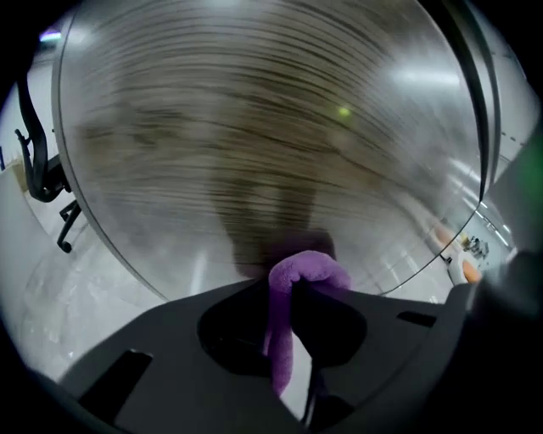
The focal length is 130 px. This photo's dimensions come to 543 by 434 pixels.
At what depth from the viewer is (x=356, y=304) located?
51 millimetres

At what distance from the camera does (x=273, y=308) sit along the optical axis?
0.09 m

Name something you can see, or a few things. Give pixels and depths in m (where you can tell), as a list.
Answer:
- dark office chair (42, 182)
- purple cloth (296, 276): 0.087 m
- wooden cabinet door (254, 136)

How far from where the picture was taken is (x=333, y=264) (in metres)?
0.09

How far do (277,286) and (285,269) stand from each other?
0.048 feet

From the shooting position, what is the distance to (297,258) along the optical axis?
0.09 m

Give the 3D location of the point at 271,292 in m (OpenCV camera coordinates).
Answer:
(-0.002, 0.058, 0.089)

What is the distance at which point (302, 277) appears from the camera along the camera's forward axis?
0.09 meters

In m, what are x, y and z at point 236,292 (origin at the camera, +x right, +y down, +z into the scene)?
(-0.023, 0.046, 0.069)

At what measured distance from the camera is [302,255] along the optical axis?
3.65 inches

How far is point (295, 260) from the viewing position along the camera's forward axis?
0.09m

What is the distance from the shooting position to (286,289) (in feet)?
0.28
